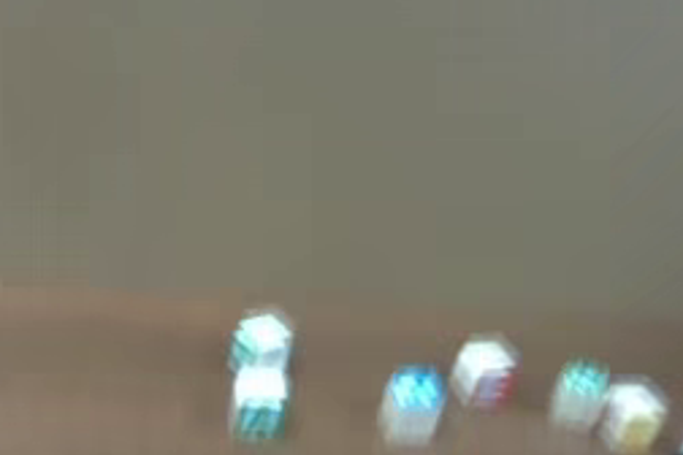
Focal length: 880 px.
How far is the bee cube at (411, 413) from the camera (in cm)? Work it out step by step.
Real size ≈ 5.0 cm
Endpoints: (411, 366), (411, 442)
Size in pixels = 442 - 366 = 76 px
Distance from the camera = focal length · real size / size in pixels = 880 · 5.0 / 76 = 57.9 cm
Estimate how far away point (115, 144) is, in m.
0.65
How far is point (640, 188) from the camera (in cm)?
73.5
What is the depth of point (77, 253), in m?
0.68
